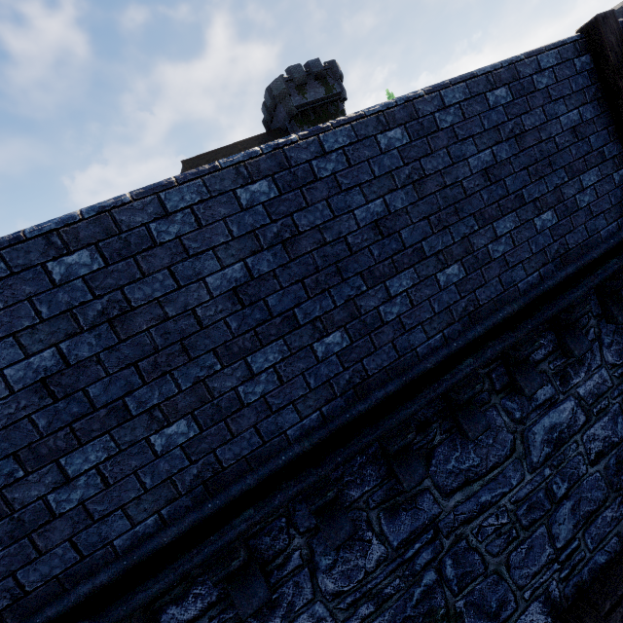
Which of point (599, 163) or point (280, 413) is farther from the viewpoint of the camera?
point (599, 163)

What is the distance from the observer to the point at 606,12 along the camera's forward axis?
3.77m

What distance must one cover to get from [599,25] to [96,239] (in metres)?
6.02

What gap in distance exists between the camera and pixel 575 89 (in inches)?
151

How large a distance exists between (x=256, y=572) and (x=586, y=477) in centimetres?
476

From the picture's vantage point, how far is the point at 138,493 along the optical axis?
2.42 meters

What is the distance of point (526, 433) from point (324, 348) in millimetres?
3345

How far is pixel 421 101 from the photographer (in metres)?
3.20

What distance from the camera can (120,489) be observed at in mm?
2379

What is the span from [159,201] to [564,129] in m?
4.66

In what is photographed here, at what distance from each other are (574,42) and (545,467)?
5491mm

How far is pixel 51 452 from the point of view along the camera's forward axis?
7.40 ft

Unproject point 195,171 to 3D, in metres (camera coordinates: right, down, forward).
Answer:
(-0.96, -1.15, 2.57)

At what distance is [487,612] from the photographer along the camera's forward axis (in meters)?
3.98

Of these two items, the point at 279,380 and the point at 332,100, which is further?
the point at 332,100

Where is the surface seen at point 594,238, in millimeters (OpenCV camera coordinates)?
(3543, -909, 3902)

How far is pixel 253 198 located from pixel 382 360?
6.27 ft

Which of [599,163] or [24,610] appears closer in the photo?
[24,610]

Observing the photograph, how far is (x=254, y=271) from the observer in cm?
269

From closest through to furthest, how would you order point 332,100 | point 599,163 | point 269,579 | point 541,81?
1. point 269,579
2. point 541,81
3. point 599,163
4. point 332,100

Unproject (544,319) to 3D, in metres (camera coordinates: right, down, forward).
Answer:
(2.80, 0.10, 3.74)

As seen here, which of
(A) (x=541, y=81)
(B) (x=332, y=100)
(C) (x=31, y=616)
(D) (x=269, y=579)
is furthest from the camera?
(B) (x=332, y=100)

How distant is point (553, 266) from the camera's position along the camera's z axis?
3.70m
